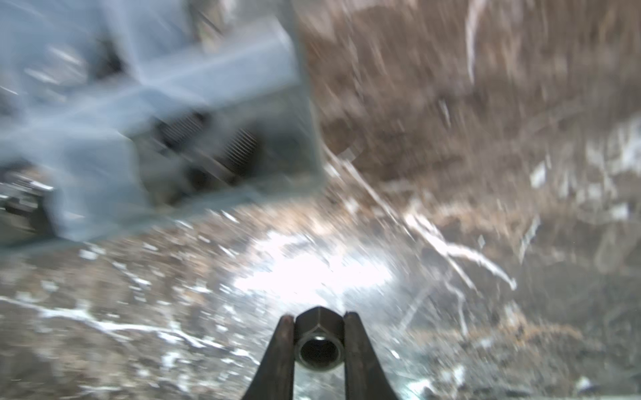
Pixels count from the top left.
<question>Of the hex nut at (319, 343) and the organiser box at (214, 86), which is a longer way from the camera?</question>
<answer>The organiser box</answer>
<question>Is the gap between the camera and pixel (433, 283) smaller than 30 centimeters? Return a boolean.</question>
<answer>True</answer>
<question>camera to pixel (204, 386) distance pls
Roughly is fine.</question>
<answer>Around 21 centimeters</answer>
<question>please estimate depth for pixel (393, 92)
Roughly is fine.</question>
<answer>Around 14 centimeters</answer>
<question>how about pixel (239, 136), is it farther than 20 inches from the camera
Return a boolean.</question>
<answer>False</answer>
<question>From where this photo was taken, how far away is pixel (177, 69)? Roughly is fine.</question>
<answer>Around 10 centimeters</answer>
